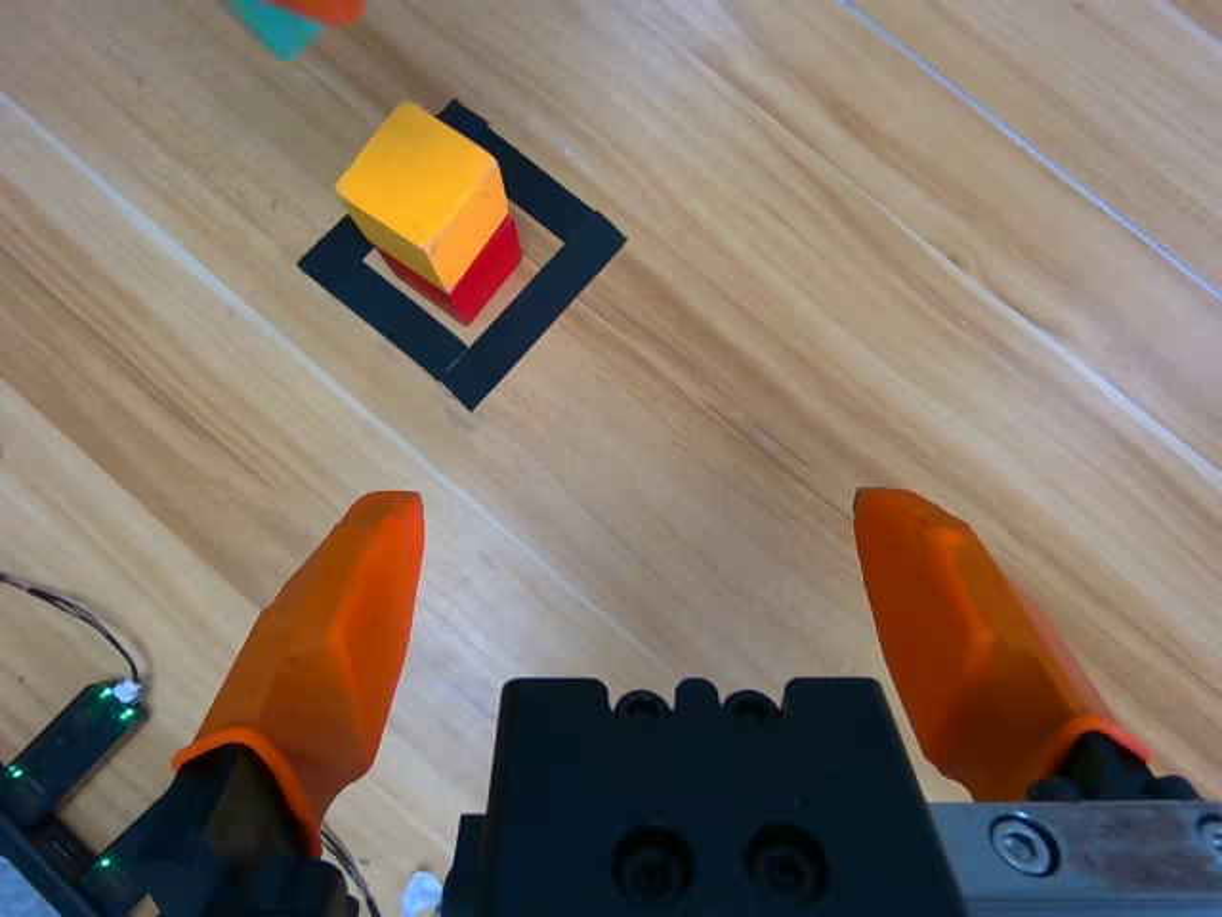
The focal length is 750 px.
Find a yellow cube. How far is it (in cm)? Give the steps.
Location: (422, 190)
Opposite edges: (364, 149), (487, 239)
Span in pixels = sqrt((487 - 364)^2 + (239 - 149)^2) = 152 px
True span ≈ 5.1 cm
Depth = focal length * true span / span in pixels = 750 * 5.1 / 152 = 25.2 cm
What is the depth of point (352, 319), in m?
0.323
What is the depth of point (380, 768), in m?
0.301
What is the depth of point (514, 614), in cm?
31.0
